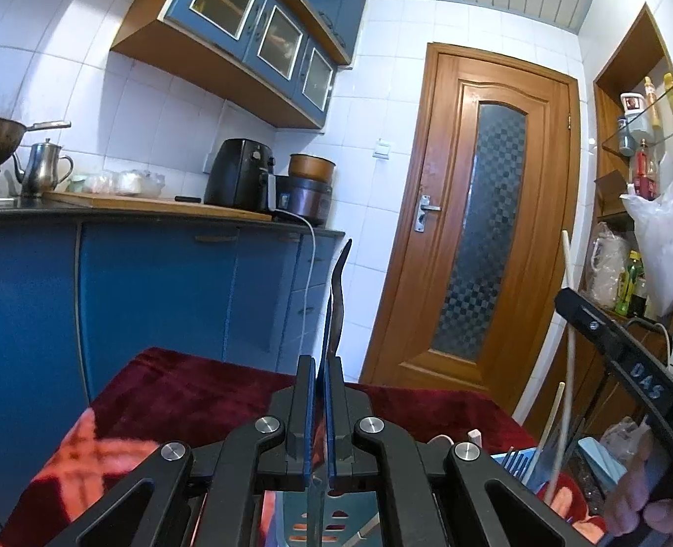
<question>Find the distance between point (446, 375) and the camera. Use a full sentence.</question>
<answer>The distance between the lens and point (446, 375) is 1398 millimetres.</answer>
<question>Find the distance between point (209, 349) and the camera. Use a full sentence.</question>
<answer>The distance between the lens and point (209, 349) is 803 millimetres.</answer>
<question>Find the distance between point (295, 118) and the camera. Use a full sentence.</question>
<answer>The distance between the lens and point (295, 118) is 1383 millimetres.</answer>
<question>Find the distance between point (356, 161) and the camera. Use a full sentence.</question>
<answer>The distance between the lens and point (356, 161) is 1484 millimetres.</answer>
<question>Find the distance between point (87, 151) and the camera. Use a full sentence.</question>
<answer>The distance between the lens and point (87, 151) is 679 millimetres.</answer>
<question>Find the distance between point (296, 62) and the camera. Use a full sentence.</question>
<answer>The distance between the lens and point (296, 62) is 1102 millimetres.</answer>
